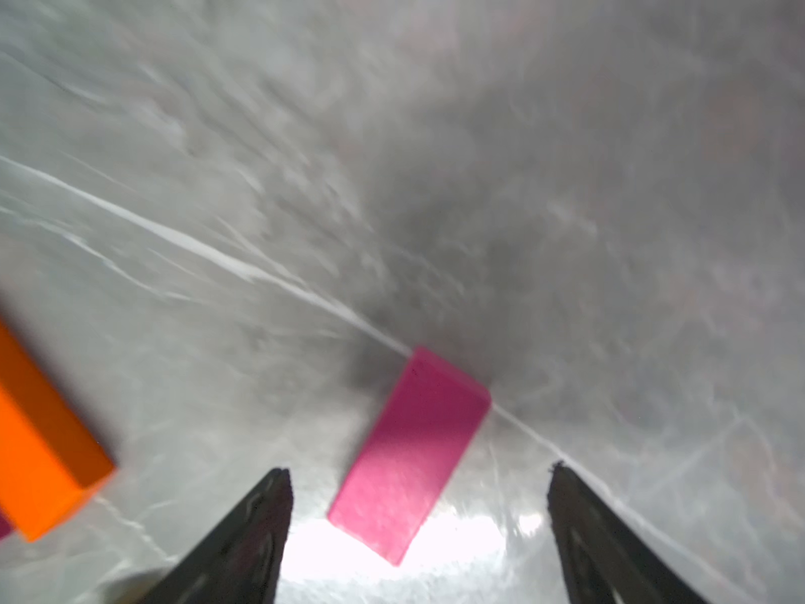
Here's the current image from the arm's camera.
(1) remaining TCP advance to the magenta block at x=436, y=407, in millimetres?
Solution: 18 mm
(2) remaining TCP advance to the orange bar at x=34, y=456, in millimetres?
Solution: 21 mm
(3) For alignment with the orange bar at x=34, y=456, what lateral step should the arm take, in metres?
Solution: Left by 0.134 m
